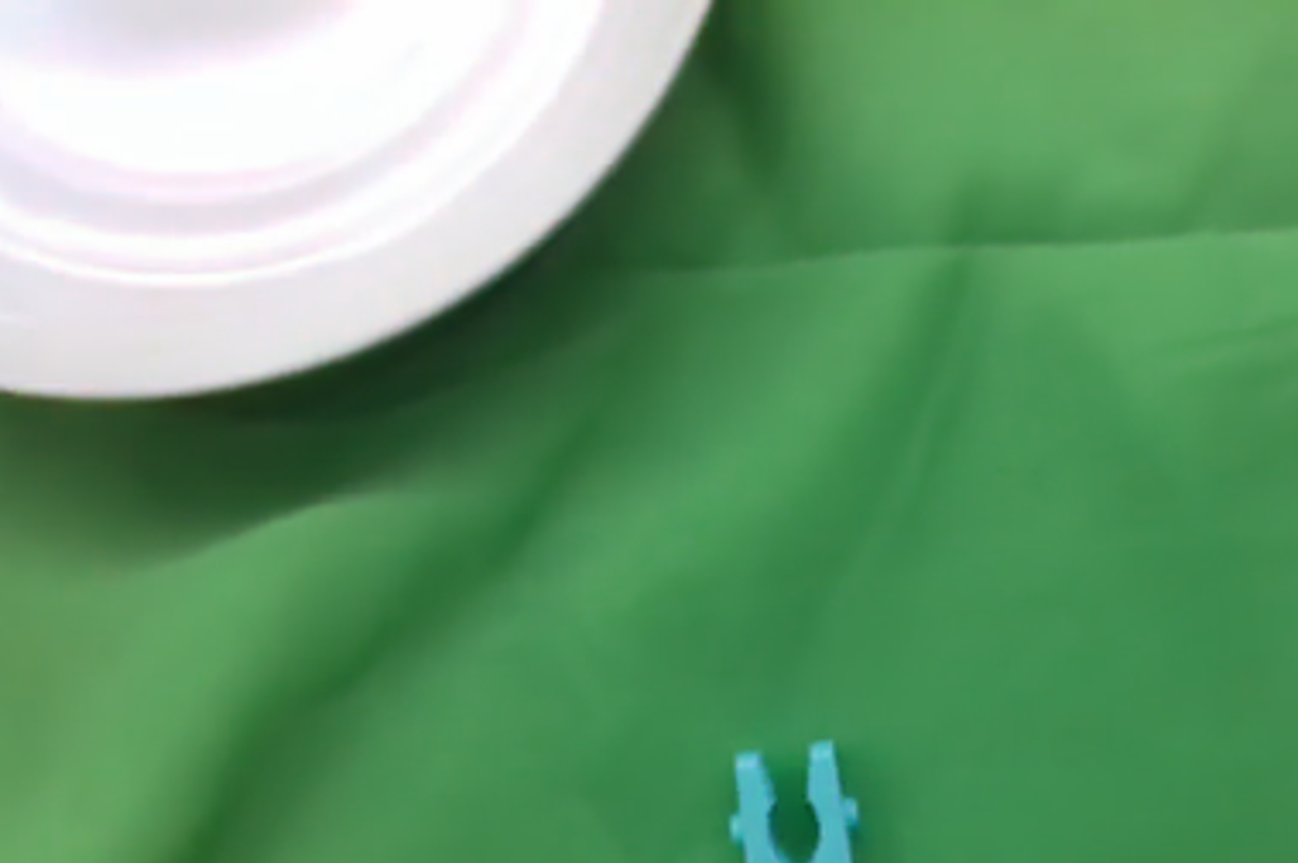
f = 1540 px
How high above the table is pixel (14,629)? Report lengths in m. 0.000
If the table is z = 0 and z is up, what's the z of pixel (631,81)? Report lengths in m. 0.024
